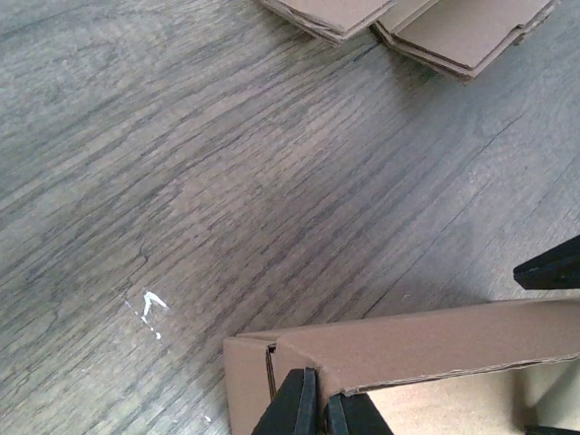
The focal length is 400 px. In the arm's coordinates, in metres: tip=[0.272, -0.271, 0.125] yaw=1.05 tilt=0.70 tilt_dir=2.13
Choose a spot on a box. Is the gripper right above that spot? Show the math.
Box: pixel (419, 360)
Where the gripper would land: (320, 391)
Error right in the picture ≈ 0.023 m
Error up in the picture ≈ 0.006 m
Picture right, in the arm's axes = (cos(yaw), sin(yaw)) = (cos(1.05), sin(1.05)) = (0.498, 0.867)
Picture up, in the arm's axes = (-sin(yaw), cos(yaw)) = (-0.867, 0.498)
Move = error right * picture right + error up * picture up = 0.023 * (0.498, 0.867) + 0.006 * (-0.867, 0.498) = (0.006, 0.023) m
New position = tip + move = (0.272, -0.271) + (0.006, 0.023) = (0.278, -0.248) m
Distance to move = sqrt(0.006^2 + 0.023^2) = 0.024 m
Lined up (within 0.02 m)? 0.024 >= 0.02, so no
